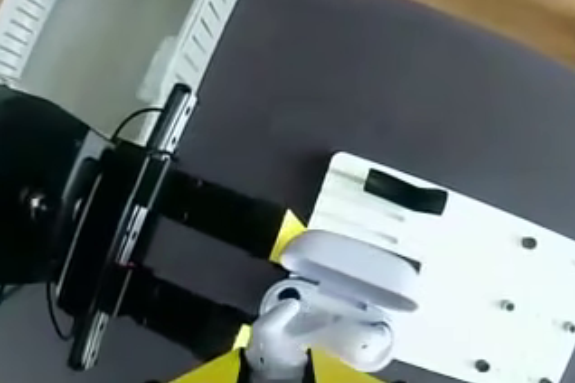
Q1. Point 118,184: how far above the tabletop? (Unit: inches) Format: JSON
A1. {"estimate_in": 8.4}

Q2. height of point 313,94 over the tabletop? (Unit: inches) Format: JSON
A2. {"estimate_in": 0.0}

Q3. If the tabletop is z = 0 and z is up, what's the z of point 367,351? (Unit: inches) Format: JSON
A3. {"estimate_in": 8.5}

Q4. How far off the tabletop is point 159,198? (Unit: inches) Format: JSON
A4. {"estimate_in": 8.0}

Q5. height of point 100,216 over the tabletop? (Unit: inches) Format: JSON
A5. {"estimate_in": 8.5}

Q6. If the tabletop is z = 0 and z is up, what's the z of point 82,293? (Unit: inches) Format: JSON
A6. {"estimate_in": 8.6}

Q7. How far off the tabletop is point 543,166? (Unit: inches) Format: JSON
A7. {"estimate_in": 0.0}

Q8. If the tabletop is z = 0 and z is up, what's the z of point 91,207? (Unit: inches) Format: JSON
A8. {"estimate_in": 8.5}

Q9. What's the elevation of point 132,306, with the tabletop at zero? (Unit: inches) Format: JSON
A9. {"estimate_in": 8.2}

